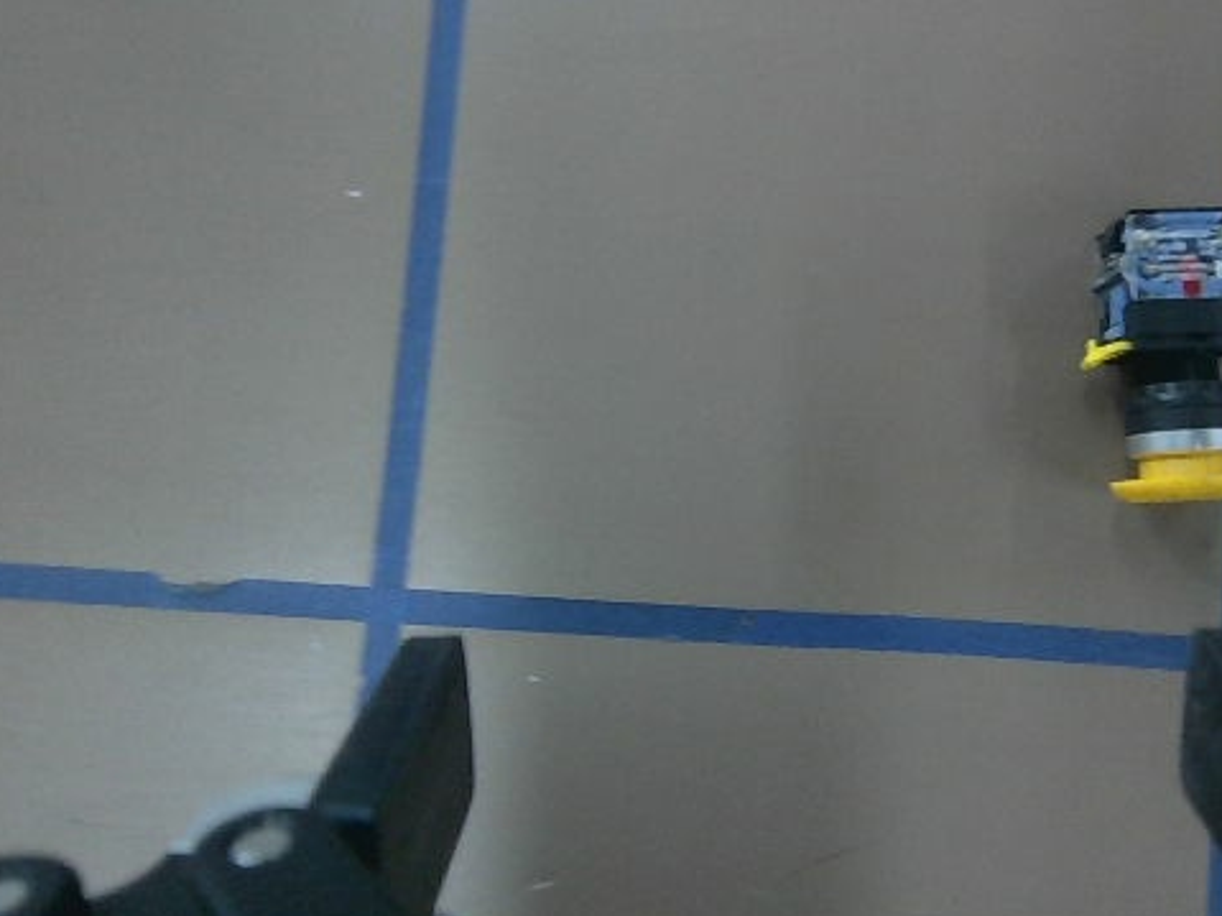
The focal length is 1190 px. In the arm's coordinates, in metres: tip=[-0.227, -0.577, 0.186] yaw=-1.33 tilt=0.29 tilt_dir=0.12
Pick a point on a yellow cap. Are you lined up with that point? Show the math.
Yellow cap: at (1167, 475)
Going straight down, the gripper lands at: (770, 567)
Offset right in the picture ≈ 0.103 m
Offset up in the picture ≈ 0.025 m
Picture right, in the arm's axes = (cos(yaw), sin(yaw)) = (cos(-1.33), sin(-1.33)) = (0.238, -0.971)
Picture up, in the arm's axes = (-sin(yaw), cos(yaw)) = (0.971, 0.238)
Move = offset right × picture right + offset up × picture up = 0.103 × (0.238, -0.971) + 0.025 × (0.971, 0.238) = (0.049, -0.094) m
Goal = tip + move = (-0.227, -0.577) + (0.049, -0.094) = (-0.178, -0.671) m
Length of the move = √(0.049² + (-0.094)²) = 0.106 m
Lined up (within 0.02 m)? 0.106 ≥ 0.02, so no
